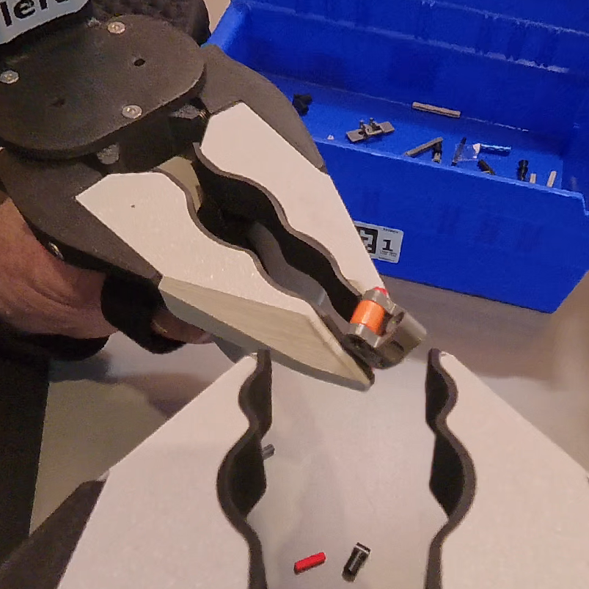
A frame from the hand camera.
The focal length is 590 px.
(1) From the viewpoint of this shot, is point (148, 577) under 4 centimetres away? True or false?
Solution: False
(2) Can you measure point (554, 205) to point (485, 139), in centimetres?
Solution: Roughly 19.8 centimetres
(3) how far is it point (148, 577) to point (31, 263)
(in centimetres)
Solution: Roughly 18.5 centimetres
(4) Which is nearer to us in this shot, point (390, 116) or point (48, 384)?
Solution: Point (48, 384)
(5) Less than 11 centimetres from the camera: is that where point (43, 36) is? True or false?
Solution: False
